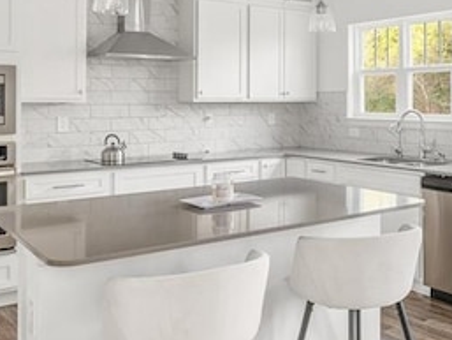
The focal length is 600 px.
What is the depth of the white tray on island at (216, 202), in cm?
268.7
